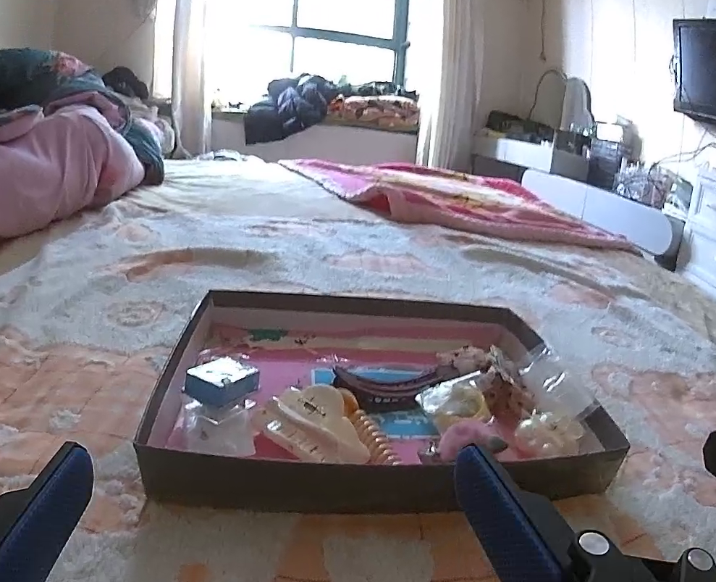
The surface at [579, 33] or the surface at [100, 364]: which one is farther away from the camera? Looks like the surface at [579, 33].
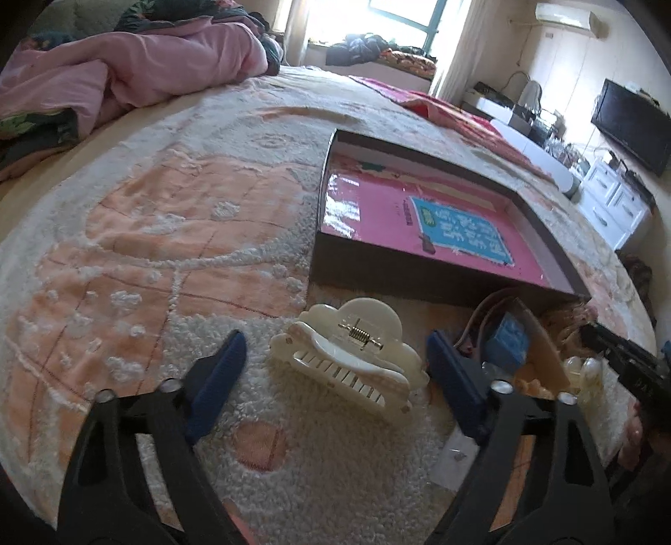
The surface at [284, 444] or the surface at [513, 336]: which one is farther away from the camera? Looks like the surface at [513, 336].
